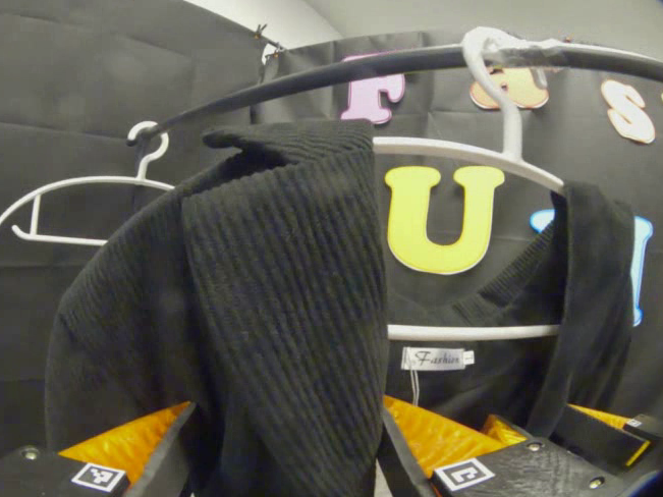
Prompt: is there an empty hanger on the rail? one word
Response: Yes

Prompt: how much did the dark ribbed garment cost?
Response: Can't tell from the photo, no price is visible.

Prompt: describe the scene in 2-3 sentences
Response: A dark ribbed garment is on a white hanger, with part of it draped up close to the camera between orange-padded gripper fingers. Another white hanger hangs to the left on a curved dark rail. Behind them is a black backdrop with colorful cut-out letters, including a yellow U.

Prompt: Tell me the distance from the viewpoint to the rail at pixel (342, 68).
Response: roughly 21.2 cm

